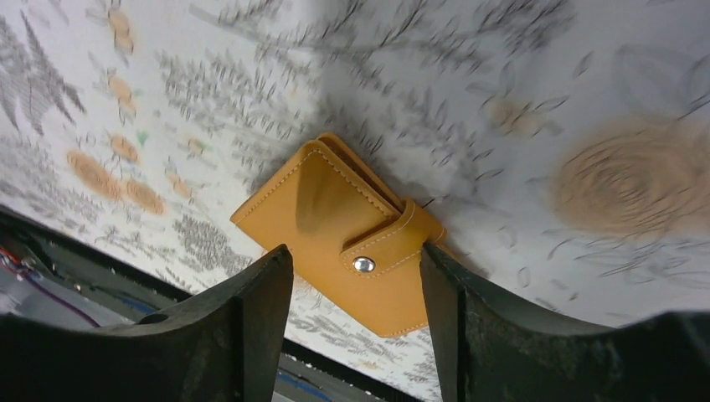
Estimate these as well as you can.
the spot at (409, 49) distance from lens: 4.3 inches.
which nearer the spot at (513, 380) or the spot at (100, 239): The spot at (513, 380).
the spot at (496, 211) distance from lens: 5.4 inches.
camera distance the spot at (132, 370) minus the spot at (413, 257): -4.0 inches.
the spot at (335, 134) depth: 5.6 inches.
